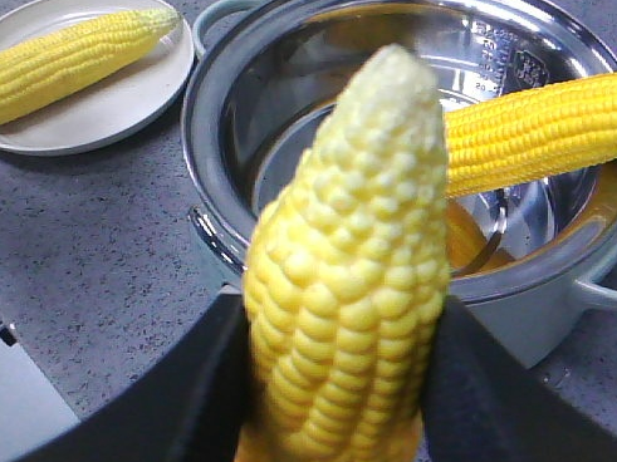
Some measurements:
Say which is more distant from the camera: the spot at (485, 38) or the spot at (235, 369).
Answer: the spot at (485, 38)
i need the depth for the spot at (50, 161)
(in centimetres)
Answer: 49.5 cm
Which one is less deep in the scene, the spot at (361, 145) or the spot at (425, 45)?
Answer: the spot at (361, 145)
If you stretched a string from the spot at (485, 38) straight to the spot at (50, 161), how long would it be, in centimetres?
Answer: 33.7 cm
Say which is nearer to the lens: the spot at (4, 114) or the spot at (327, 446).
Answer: the spot at (327, 446)
